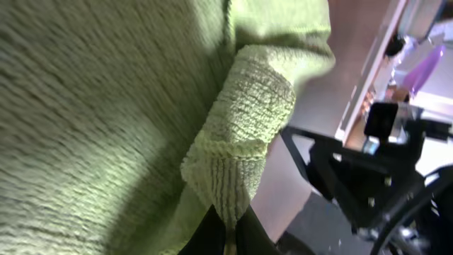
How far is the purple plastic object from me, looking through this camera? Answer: approx. 131.0 centimeters
